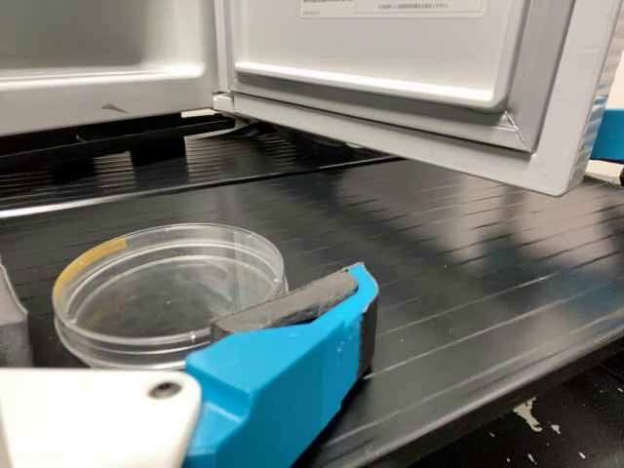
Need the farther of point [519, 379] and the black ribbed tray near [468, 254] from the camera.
That would be the black ribbed tray near [468, 254].
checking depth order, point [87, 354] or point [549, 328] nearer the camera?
Pretty sure it's point [87, 354].
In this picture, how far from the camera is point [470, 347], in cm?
Depth: 18.0 cm.
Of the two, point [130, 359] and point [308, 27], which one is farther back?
Point [308, 27] is more distant.
